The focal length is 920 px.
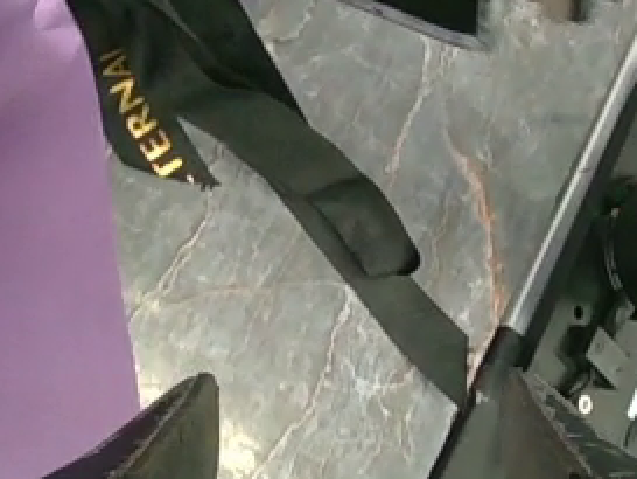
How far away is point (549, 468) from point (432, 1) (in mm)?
126

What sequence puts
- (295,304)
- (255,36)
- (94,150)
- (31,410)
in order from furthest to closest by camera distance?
(295,304) → (255,36) → (94,150) → (31,410)

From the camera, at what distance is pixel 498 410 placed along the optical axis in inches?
15.12

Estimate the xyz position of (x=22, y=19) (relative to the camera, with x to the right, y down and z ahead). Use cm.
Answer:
(-7.4, -5.5, 23.7)

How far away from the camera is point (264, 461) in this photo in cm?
32.1

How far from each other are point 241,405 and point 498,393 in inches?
4.89

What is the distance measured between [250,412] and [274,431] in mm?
12

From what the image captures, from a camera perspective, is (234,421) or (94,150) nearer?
(94,150)

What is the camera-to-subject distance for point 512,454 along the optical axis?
0.134m

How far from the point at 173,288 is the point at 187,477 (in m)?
0.188

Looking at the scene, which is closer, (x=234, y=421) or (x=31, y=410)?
(x=31, y=410)

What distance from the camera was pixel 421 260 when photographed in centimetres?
36.9

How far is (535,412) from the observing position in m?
0.122

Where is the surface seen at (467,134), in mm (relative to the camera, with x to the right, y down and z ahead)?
(64, -44, 390)

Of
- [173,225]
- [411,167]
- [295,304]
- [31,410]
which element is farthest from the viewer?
[411,167]

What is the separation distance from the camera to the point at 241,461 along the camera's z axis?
0.315 metres

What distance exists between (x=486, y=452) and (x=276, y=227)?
13.5 centimetres

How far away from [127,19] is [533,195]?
8.49 inches

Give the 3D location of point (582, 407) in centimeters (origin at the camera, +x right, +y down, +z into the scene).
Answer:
(11.7, 7.5, 39.8)

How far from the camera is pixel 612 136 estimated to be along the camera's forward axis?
440 mm

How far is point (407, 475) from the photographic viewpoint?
0.356m

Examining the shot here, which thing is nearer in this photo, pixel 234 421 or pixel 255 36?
pixel 255 36

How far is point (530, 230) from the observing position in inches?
16.04
